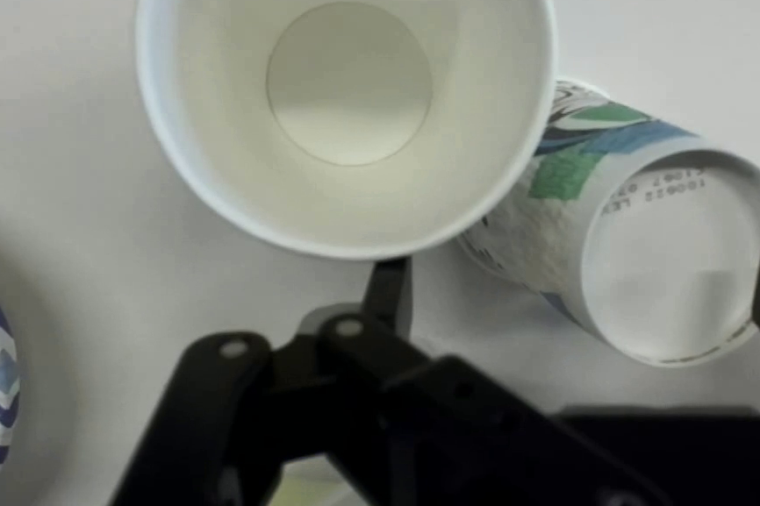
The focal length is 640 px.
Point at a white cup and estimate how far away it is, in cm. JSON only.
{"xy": [344, 17], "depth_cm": 24.4}
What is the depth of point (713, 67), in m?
0.284
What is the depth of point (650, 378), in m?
0.312
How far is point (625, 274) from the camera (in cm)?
17.9
